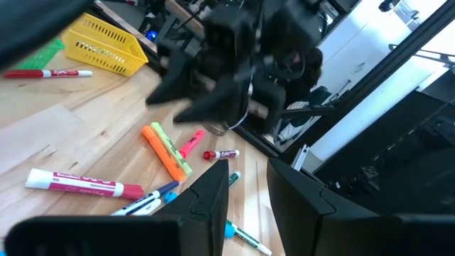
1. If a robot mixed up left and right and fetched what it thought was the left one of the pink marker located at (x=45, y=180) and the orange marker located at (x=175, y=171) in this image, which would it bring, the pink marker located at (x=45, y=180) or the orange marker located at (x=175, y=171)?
the orange marker
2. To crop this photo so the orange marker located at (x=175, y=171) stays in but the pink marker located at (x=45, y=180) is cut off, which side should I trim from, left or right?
left
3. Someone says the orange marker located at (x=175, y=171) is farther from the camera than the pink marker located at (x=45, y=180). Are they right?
yes
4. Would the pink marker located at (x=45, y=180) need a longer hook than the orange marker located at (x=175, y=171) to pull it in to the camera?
no
